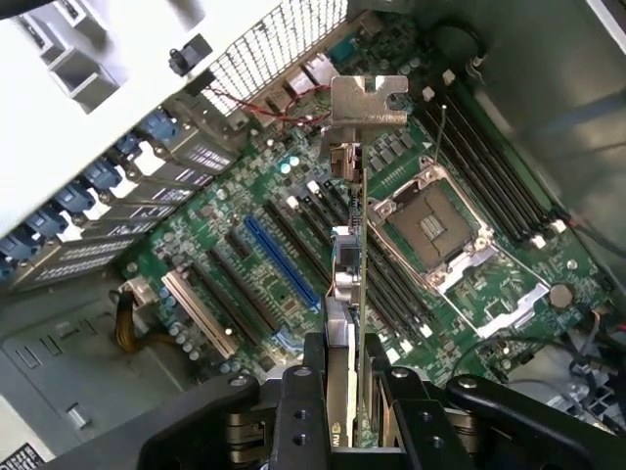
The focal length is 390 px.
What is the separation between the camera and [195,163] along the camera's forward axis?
9.88 inches

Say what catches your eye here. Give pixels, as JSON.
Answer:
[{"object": "silver bracket", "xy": [368, 101]}]

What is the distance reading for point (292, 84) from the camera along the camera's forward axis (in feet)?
0.939

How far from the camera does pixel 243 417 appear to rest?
0.096 m

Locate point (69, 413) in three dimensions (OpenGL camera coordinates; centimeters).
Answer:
(-13.4, -9.6, -21.0)

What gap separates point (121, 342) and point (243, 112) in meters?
0.187

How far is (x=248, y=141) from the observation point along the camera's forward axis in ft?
1.046

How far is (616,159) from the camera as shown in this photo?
225mm

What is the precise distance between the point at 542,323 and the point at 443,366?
91mm

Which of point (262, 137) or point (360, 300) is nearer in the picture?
point (360, 300)

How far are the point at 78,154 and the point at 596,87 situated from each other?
260 mm

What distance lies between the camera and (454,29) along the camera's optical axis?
274 mm

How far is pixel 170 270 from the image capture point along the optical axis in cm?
33.0

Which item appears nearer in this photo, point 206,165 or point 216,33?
point 216,33

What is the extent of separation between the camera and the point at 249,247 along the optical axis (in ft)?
1.068

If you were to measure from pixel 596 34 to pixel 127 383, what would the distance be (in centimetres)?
33.4

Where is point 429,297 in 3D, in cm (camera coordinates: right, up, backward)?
(9.9, -4.8, -32.3)
